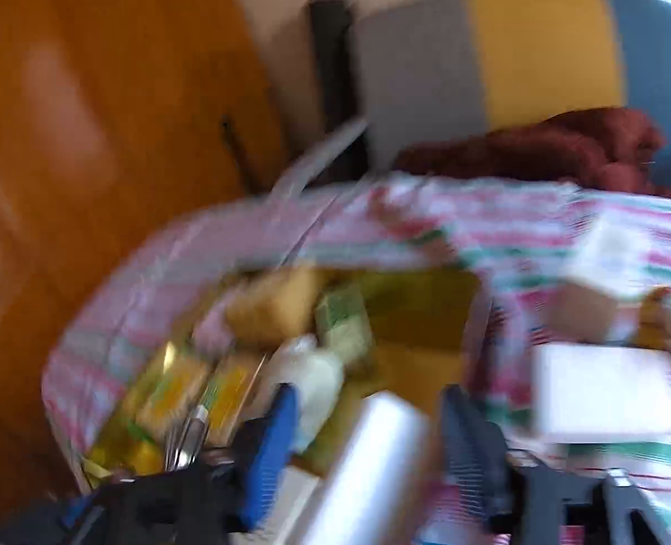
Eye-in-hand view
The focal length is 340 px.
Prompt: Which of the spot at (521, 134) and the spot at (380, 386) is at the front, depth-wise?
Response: spot at (380, 386)

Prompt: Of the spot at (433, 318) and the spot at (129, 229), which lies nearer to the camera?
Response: spot at (433, 318)

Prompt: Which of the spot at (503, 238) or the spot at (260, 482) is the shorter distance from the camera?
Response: spot at (260, 482)

